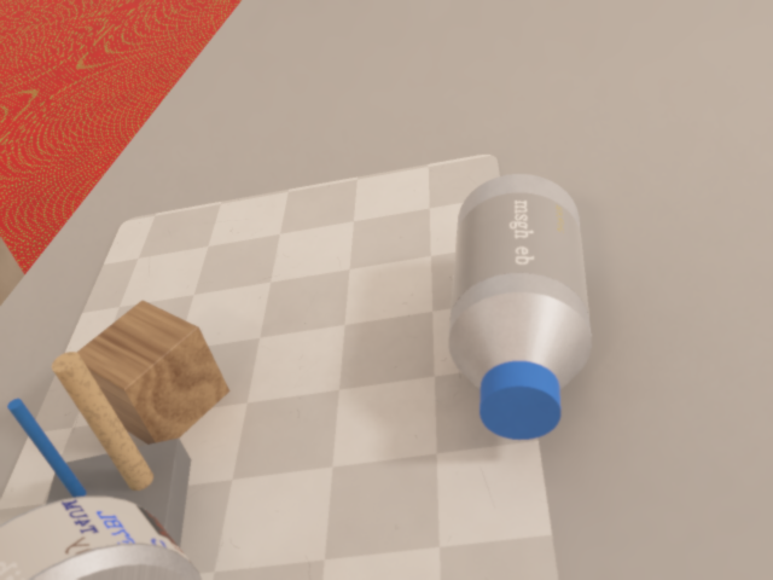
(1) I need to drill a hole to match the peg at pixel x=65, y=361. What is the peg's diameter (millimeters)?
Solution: ~10 millimetres
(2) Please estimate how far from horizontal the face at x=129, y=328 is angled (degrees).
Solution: ~0 degrees
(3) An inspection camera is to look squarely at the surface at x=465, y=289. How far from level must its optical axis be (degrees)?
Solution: ~48 degrees
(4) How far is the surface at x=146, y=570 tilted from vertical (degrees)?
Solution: ~1 degree
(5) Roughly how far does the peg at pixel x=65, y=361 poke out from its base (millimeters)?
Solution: ~70 millimetres
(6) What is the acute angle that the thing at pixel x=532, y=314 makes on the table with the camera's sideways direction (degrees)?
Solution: ~84 degrees
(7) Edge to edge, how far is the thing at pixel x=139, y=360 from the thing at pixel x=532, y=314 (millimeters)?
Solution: ~110 millimetres
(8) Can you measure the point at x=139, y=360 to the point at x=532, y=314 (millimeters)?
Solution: ~169 millimetres
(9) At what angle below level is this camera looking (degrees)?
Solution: ~38 degrees
